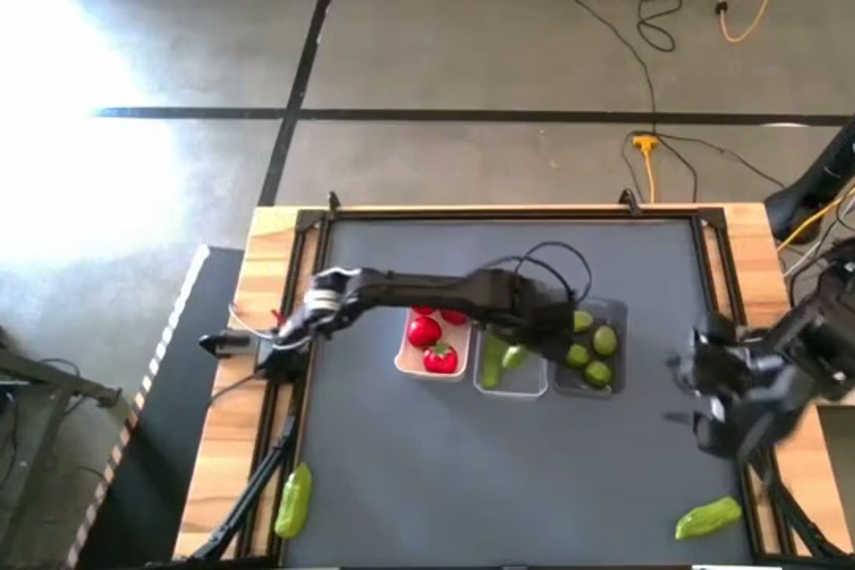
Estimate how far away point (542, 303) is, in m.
0.76
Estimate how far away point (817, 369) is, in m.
0.52
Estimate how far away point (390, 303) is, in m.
0.70
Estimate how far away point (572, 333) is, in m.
0.86
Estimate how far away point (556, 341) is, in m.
0.86
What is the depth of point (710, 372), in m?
0.59
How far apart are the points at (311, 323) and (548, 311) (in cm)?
34.7
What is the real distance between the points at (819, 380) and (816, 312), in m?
0.07
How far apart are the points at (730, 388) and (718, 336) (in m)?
0.09
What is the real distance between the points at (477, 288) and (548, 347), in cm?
21.0
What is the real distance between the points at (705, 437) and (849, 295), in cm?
22.3
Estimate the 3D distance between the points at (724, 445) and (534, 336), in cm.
36.6
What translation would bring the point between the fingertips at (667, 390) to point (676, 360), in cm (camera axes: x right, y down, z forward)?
1.2, -4.3, -0.3
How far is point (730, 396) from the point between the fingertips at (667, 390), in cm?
10.6
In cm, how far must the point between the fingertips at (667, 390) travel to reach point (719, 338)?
10.7
